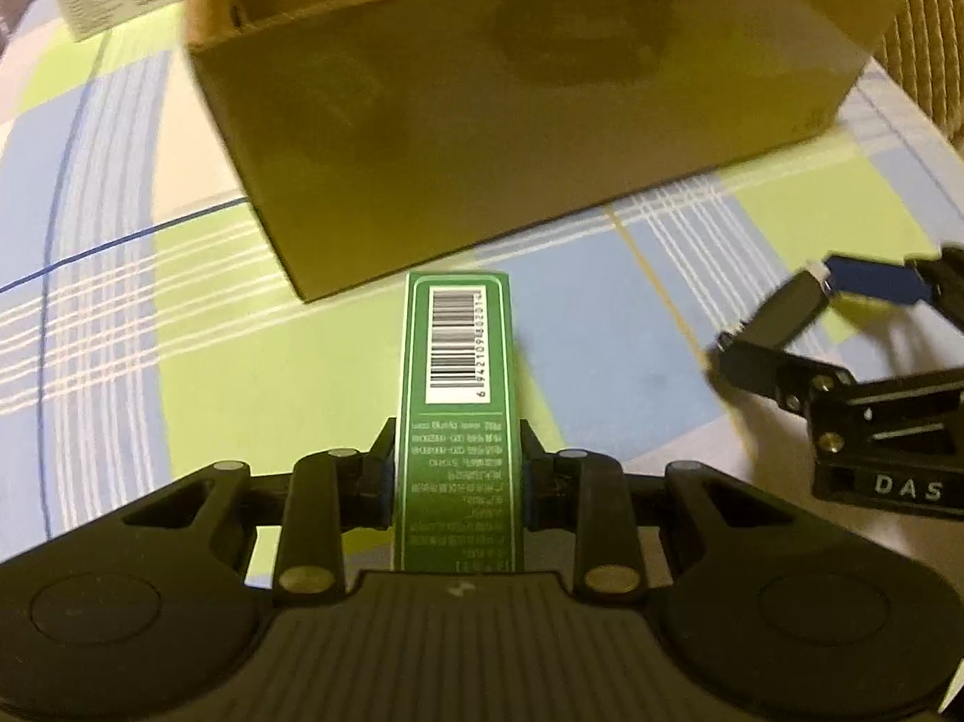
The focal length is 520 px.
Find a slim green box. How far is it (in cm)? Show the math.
Position in the image: (457, 423)
Endpoints: (398, 422), (518, 422)
Size in the image = 518 - 398 = 120 px
True size ≈ 2.9 cm
Depth = focal length * true size / size in the image = 520 * 2.9 / 120 = 12.6 cm
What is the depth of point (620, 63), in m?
0.153
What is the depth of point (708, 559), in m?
0.060
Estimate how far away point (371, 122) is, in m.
0.138
